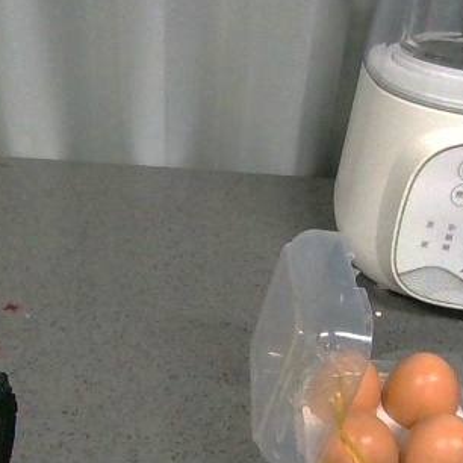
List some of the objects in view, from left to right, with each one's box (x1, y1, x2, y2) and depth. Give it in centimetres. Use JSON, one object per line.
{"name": "brown egg", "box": [307, 350, 371, 422], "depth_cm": 26.4}
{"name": "brown egg", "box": [350, 362, 381, 415], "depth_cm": 33.4}
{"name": "brown egg", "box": [381, 353, 460, 428], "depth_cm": 33.6}

